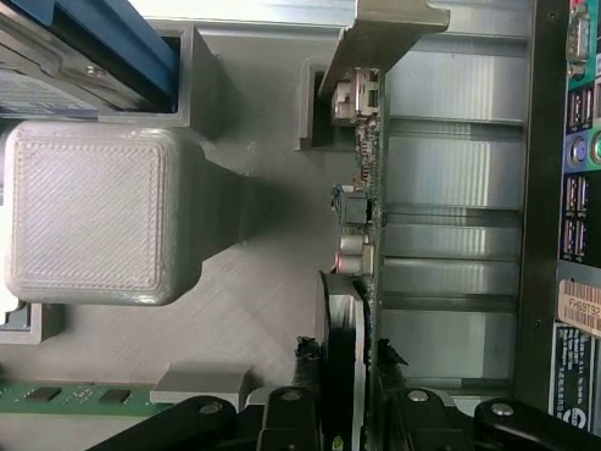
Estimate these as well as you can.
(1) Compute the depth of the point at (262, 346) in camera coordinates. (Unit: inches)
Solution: 8.6 inches from the camera.
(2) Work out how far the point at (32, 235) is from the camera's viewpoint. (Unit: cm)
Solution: That's 7.4 centimeters.
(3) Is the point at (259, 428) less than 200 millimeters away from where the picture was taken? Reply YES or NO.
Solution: YES.
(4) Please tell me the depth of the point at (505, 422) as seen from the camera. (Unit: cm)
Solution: Somewhere near 9.4 centimeters.
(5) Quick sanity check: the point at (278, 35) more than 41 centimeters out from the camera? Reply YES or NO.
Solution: NO.
